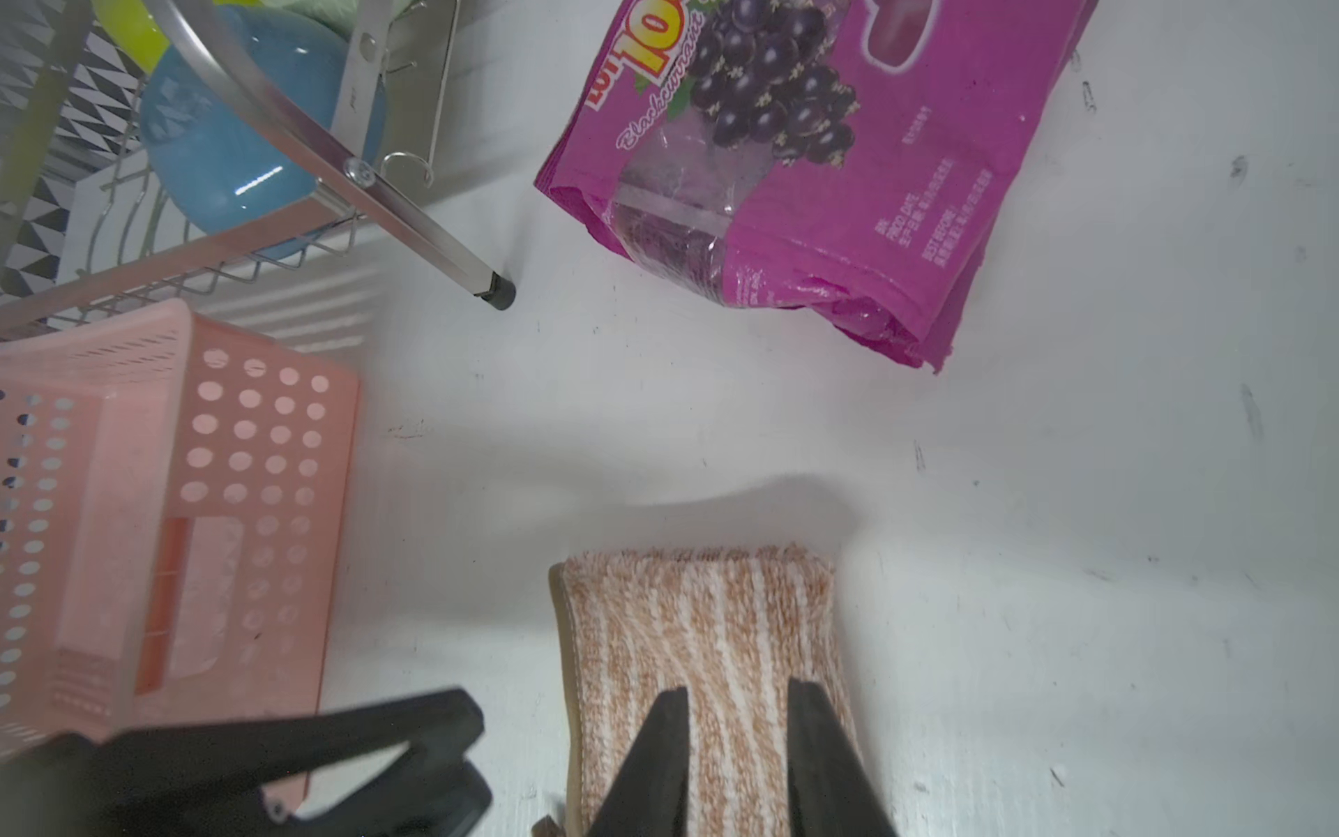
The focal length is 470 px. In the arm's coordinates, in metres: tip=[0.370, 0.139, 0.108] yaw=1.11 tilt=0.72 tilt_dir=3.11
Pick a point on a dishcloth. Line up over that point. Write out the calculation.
Dishcloth: at (708, 620)
Where the gripper would land: (788, 620)
Offset right in the picture ≈ -0.033 m
Offset up in the picture ≈ -0.003 m
Picture right, in the arm's axes = (cos(yaw), sin(yaw)) = (cos(1.11), sin(1.11)) = (0.445, 0.896)
Picture up, in the arm's axes = (-sin(yaw), cos(yaw)) = (-0.896, 0.445)
Move = offset right × picture right + offset up × picture up = -0.033 × (0.445, 0.896) + (-0.003) × (-0.896, 0.445) = (-0.012, -0.031) m
New position = tip + move = (0.370, 0.139) + (-0.012, -0.031) = (0.358, 0.108) m
Length of the move = √((-0.012)² + (-0.031)²) = 0.033 m
Lined up already (within 0.02 m)? 0.033 ≥ 0.02, so no
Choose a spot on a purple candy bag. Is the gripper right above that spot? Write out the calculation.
Purple candy bag: at (792, 146)
Where the gripper would land: (788, 620)
Offset right in the picture ≈ 0.013 m
Offset up in the picture ≈ 0.145 m
Picture right, in the arm's axes = (cos(yaw), sin(yaw)) = (cos(1.11), sin(1.11)) = (0.445, 0.896)
Picture up, in the arm's axes = (-sin(yaw), cos(yaw)) = (-0.896, 0.445)
Move = offset right × picture right + offset up × picture up = 0.013 × (0.445, 0.896) + 0.145 × (-0.896, 0.445) = (-0.124, 0.076) m
New position = tip + move = (0.370, 0.139) + (-0.124, 0.076) = (0.246, 0.215) m
Length of the move = √((-0.124)² + 0.076²) = 0.145 m
Lined up (within 0.02 m)? 0.145 ≥ 0.02, so no
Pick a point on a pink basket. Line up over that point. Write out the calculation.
Pink basket: at (178, 437)
Where the gripper would land: (788, 620)
Offset right in the picture ≈ -0.248 m
Offset up in the picture ≈ 0.064 m
Picture right, in the arm's axes = (cos(yaw), sin(yaw)) = (cos(1.11), sin(1.11)) = (0.445, 0.896)
Picture up, in the arm's axes = (-sin(yaw), cos(yaw)) = (-0.896, 0.445)
Move = offset right × picture right + offset up × picture up = -0.248 × (0.445, 0.896) + 0.064 × (-0.896, 0.445) = (-0.168, -0.194) m
New position = tip + move = (0.370, 0.139) + (-0.168, -0.194) = (0.202, -0.055) m
Length of the move = √((-0.168)² + (-0.194)²) = 0.257 m
Lined up already (within 0.02 m)? 0.257 ≥ 0.02, so no
